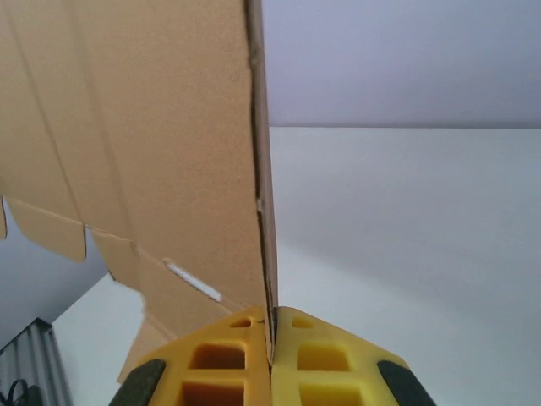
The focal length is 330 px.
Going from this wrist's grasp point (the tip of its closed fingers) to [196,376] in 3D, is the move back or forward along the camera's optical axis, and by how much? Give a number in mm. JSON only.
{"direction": "back", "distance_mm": 34}

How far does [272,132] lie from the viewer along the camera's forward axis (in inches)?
35.55

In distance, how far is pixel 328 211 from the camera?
1.806 ft

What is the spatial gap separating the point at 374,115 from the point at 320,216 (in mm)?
268

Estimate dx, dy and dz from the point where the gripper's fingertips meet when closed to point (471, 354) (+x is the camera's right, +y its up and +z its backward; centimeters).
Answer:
(18.4, -10.6, -21.0)

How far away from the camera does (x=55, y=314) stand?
68.7 cm

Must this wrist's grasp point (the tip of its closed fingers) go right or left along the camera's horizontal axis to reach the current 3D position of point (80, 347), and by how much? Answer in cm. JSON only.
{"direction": "left", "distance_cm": 33.8}

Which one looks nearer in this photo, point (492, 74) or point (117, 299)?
point (492, 74)

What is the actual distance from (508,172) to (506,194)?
4.6cm

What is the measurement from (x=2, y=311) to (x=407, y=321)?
0.722m

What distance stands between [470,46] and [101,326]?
75.6cm

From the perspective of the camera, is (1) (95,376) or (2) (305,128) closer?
(1) (95,376)

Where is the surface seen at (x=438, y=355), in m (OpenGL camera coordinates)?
(0.160, -0.148, -0.315)

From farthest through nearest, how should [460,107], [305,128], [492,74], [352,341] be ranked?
[305,128] > [460,107] > [492,74] > [352,341]

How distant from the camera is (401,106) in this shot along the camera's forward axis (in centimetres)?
61.7

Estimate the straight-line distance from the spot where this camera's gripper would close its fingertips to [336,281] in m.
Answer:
0.359

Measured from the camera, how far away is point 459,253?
385 millimetres

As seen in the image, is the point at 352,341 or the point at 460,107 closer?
the point at 352,341

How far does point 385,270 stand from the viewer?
1.357ft

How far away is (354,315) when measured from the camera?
1.270 ft

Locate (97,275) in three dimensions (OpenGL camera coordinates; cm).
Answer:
(-39.2, -16.3, -73.5)

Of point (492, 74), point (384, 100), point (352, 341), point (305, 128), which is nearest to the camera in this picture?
point (352, 341)

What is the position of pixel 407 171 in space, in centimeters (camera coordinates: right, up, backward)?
(21.9, 5.0, -53.3)

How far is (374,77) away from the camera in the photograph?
611mm

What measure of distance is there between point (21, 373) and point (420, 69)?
2.770ft

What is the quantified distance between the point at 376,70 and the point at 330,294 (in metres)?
0.415

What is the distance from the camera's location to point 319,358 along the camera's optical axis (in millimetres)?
73
